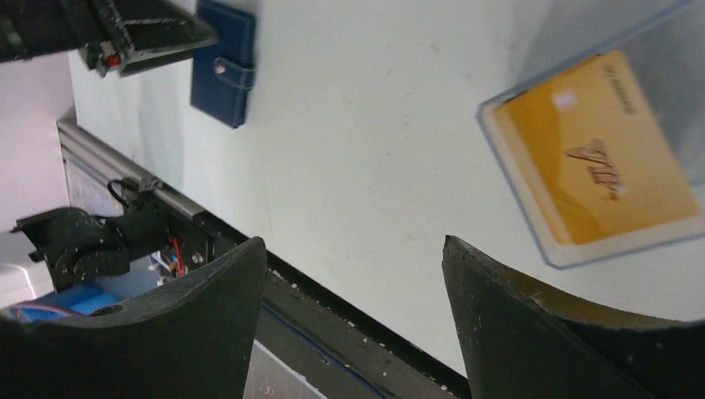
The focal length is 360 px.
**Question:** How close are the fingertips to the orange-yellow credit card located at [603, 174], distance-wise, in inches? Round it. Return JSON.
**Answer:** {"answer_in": 5}

